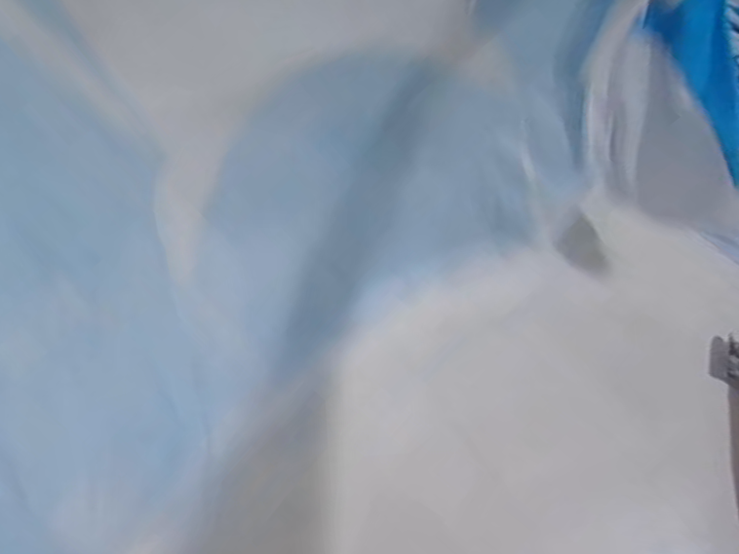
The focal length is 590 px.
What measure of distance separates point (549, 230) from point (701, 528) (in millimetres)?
400

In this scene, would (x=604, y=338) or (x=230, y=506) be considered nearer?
(x=230, y=506)

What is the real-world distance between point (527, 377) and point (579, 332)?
10.1 centimetres

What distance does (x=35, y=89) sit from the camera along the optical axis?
49.3 cm

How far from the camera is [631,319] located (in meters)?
0.840

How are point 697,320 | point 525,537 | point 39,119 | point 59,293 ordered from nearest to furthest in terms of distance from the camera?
point 39,119 → point 59,293 → point 525,537 → point 697,320

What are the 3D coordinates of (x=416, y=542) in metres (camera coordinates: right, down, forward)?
(0.052, 0.290, 0.659)

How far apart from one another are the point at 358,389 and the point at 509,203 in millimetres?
309

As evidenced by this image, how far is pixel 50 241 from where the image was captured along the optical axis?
1.843 feet

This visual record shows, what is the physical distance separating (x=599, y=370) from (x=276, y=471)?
44.3 cm

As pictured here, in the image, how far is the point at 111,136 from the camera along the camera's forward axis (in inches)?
21.30

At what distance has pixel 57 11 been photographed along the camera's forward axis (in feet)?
1.498

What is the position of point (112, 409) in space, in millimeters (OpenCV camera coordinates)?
(-261, 134, 606)

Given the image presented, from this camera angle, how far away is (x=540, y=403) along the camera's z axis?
30.16 inches

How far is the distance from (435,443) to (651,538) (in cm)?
27.5

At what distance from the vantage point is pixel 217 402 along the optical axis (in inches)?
24.97

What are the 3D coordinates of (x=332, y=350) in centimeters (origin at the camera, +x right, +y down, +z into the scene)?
(-4.3, 8.5, 69.5)

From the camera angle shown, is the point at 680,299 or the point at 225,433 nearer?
the point at 225,433

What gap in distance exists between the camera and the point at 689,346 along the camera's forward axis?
0.838 m

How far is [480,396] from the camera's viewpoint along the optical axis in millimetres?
754

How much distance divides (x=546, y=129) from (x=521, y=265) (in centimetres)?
18.0

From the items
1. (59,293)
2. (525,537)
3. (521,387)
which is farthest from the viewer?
(521,387)

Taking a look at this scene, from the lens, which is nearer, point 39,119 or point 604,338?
point 39,119
